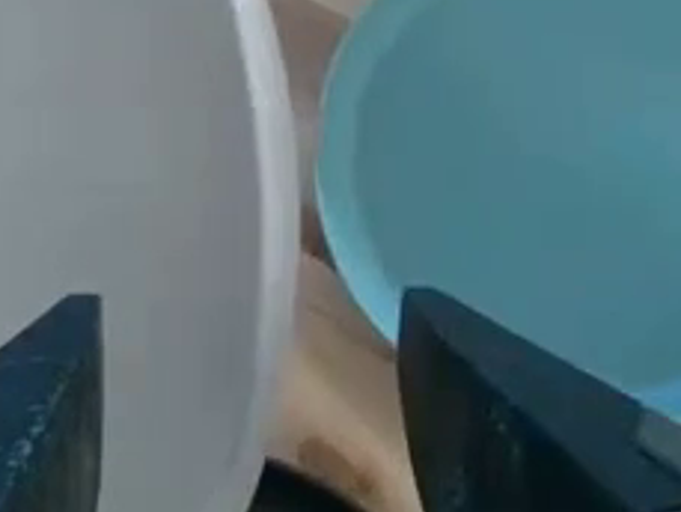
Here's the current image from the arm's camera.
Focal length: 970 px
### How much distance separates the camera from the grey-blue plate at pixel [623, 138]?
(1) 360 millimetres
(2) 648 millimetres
1

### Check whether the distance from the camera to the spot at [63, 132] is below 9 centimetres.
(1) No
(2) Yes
1

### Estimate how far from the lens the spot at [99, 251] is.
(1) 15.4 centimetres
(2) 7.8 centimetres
1

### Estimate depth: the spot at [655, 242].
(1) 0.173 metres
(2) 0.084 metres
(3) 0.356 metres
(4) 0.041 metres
3

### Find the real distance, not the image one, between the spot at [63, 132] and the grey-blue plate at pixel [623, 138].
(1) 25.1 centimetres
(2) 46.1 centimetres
1

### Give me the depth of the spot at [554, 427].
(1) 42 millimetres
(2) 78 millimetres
2

